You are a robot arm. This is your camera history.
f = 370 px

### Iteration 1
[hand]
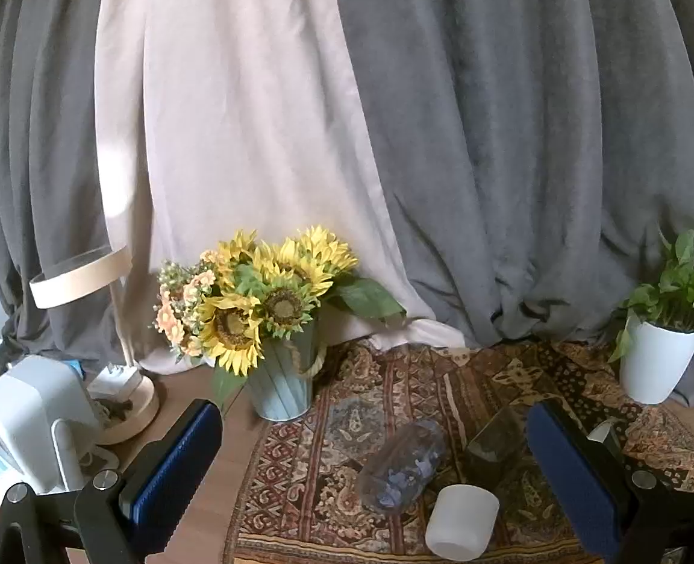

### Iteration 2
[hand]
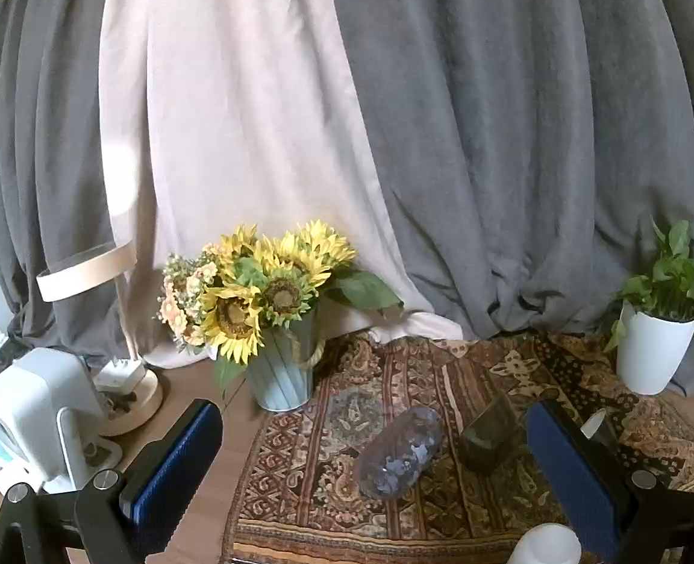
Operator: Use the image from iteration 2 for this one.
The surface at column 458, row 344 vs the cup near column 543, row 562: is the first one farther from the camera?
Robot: yes
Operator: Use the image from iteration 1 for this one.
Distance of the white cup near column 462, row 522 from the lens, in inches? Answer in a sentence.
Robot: It's about 11.2 in away.
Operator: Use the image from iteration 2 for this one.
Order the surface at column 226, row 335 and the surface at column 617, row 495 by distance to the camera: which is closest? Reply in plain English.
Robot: The surface at column 617, row 495, by the look of it.
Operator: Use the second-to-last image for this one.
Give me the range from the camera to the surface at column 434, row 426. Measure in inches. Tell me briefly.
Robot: 16.6 in, roughly.
